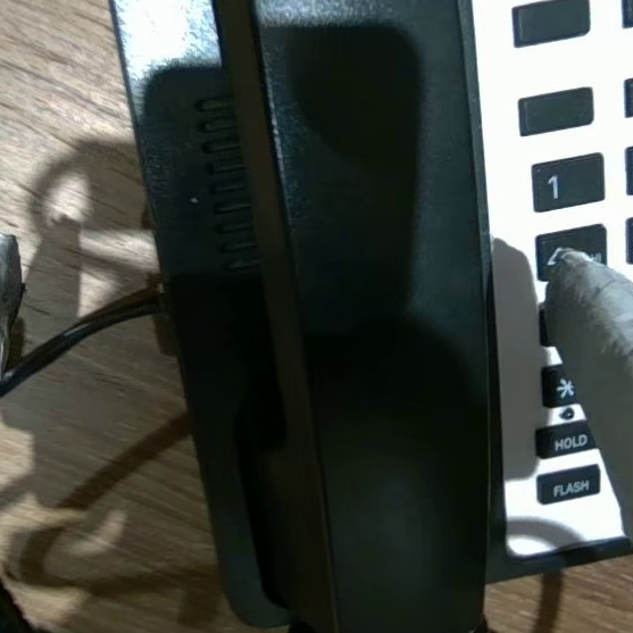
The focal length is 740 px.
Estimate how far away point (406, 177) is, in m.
0.113
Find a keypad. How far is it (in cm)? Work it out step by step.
Position in the image: (564, 178)
Edges: (533, 189), (602, 176)
Apparent size = sqrt((602 - 533)^2 + (189 - 176)^2) = 70 px
True size ≈ 1.4 cm
Distance from the camera = focal length * true size / apparent size = 740 * 1.4 / 70 = 14.8 cm
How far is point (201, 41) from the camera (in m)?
0.131
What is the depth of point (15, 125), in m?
0.188
